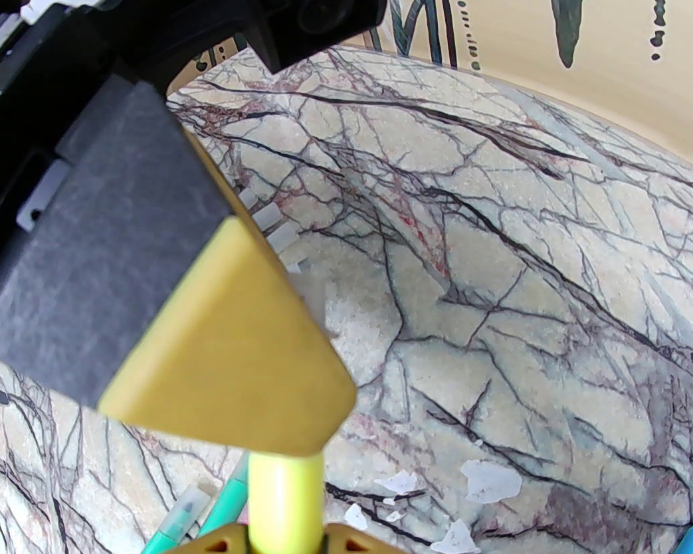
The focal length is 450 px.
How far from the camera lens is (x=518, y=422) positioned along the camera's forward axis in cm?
22.9

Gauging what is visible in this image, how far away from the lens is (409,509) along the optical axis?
0.689 ft

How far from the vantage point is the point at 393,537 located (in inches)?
7.94

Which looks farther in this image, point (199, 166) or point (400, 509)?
point (400, 509)

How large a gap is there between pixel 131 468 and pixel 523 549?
0.240 meters

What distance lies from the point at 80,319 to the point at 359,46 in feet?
2.054

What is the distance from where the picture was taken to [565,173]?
1.131 feet

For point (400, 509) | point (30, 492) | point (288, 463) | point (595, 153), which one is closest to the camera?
point (288, 463)

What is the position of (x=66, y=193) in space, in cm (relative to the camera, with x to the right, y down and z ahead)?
(-4.4, -1.4, 6.0)

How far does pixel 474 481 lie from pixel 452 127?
1.039 feet

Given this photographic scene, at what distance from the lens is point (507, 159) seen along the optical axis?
0.365 metres

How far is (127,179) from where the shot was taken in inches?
2.38

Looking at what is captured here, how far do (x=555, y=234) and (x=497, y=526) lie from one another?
0.208 meters

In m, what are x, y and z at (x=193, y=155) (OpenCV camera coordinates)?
(-0.022, -0.018, 0.061)

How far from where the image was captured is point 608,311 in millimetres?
260

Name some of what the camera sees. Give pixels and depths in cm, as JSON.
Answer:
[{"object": "yellow marker", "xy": [284, 484], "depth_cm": 7.6}]

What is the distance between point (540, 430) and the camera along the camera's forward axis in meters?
0.223

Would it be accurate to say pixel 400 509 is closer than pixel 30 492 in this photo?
Yes
